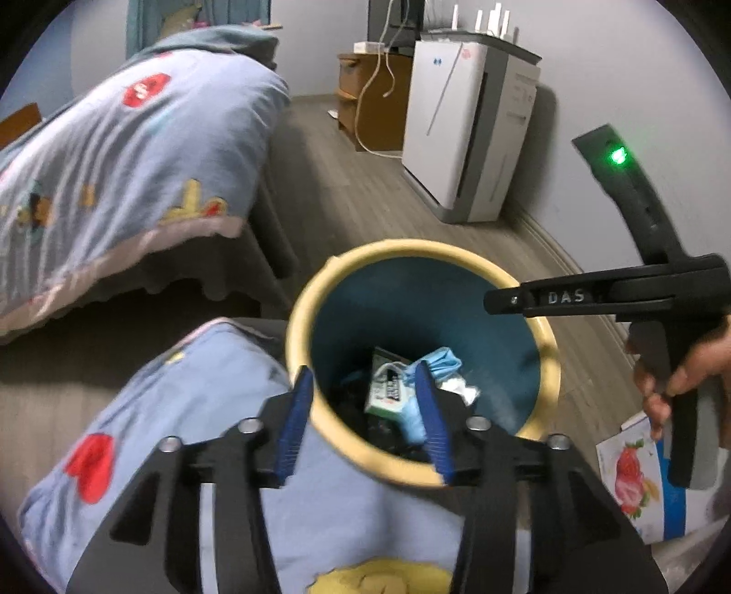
The distance between the camera and point (603, 368) comes out to 20.1 inches.
Seen from the camera, of point (513, 149) and point (300, 304) the further one is point (513, 149).
Looking through the camera, point (439, 511) is about 6.8 inches away.
Of point (483, 438) and point (492, 174), the camera is closer to point (483, 438).
